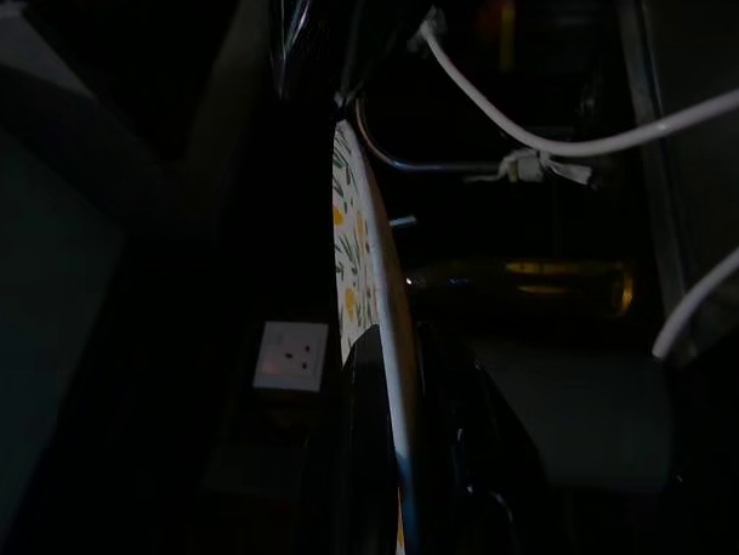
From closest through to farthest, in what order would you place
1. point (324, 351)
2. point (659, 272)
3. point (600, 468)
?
point (600, 468)
point (659, 272)
point (324, 351)

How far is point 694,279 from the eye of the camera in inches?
16.64

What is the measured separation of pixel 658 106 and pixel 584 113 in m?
0.141

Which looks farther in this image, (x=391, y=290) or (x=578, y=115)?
(x=578, y=115)

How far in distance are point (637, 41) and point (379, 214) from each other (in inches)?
25.20

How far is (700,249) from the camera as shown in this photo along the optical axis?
0.431 m

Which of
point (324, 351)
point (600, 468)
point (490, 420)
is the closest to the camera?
point (490, 420)

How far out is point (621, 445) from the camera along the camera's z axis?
0.366m

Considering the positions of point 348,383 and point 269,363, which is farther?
point 269,363

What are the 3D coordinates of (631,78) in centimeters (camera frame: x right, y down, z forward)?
(30.3, -23.0, 56.8)

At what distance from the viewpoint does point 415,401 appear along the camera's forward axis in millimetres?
75

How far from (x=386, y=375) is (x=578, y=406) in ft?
1.171

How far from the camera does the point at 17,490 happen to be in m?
0.563

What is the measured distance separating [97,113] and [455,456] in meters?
0.536

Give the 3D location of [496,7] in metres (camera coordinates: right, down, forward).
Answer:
(0.171, -0.363, 0.662)

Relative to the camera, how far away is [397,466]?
0.224 feet

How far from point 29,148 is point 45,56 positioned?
0.164 m

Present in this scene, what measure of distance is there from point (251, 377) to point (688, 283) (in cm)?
44.8

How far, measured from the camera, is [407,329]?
82 millimetres

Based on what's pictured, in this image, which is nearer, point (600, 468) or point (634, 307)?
point (600, 468)

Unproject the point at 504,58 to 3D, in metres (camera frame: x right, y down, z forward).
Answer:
(0.184, -0.299, 0.674)

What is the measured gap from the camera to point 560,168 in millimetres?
526

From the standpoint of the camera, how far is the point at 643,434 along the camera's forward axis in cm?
36.7
